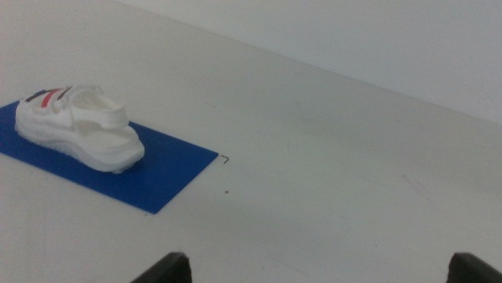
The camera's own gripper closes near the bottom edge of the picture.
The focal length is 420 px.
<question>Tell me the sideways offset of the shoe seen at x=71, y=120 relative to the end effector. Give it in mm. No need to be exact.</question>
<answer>left by 190 mm</answer>
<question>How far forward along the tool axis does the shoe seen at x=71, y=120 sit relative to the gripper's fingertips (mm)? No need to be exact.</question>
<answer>about 232 mm</answer>
